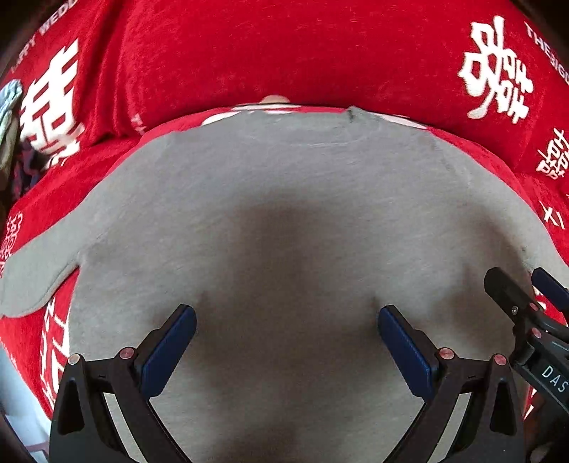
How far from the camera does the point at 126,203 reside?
0.555ft

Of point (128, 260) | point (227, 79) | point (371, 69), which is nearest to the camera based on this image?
point (128, 260)

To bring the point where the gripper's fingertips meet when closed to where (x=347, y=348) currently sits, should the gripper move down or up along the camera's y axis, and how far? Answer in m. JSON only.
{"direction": "down", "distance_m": 0.024}

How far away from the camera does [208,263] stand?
13.7 cm

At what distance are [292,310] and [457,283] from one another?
121mm

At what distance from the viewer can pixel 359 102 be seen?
0.796 feet

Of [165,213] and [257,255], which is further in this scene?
[165,213]

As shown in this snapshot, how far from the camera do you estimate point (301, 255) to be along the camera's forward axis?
0.456ft

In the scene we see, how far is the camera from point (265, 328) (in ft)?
0.38

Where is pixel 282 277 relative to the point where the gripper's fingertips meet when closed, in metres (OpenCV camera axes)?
(-0.002, -0.014, 0.002)

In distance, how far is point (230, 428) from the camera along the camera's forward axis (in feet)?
0.29

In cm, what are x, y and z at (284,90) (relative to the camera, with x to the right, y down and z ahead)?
(-0.3, -20.2, 24.0)

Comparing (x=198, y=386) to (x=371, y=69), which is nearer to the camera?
(x=198, y=386)

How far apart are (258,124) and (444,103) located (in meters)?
0.26

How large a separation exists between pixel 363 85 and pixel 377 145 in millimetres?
100

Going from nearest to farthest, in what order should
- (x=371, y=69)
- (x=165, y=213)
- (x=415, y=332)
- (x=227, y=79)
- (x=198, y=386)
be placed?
1. (x=415, y=332)
2. (x=198, y=386)
3. (x=165, y=213)
4. (x=371, y=69)
5. (x=227, y=79)

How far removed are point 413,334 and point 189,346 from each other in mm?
120

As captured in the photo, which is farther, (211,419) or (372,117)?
(372,117)

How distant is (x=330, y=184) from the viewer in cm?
16.9

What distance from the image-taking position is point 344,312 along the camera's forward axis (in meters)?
0.12

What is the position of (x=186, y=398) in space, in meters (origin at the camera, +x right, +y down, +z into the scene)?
(-0.059, 0.093, 0.096)

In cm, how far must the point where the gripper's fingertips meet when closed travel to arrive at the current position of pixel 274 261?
2.5

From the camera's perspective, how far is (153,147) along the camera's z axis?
0.21m

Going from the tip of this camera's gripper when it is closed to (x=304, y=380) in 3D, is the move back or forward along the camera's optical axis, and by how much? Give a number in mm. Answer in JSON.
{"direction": "back", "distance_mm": 28}

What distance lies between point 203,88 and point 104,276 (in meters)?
0.26

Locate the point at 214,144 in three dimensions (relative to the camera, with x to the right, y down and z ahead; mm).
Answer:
(-76, -103, 205)

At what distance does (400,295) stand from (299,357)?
7.2cm
